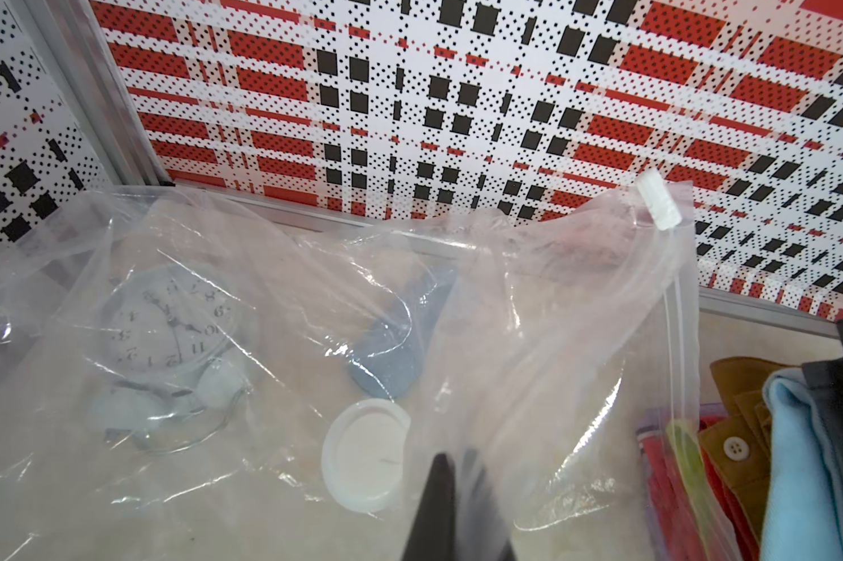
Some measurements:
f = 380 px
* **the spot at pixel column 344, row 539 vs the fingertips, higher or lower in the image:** Lower.
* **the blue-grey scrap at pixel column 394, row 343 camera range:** 378 mm.
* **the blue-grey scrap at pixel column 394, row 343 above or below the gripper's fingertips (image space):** Above.
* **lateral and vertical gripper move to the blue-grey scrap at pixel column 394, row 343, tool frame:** 57 mm left / 155 mm down.
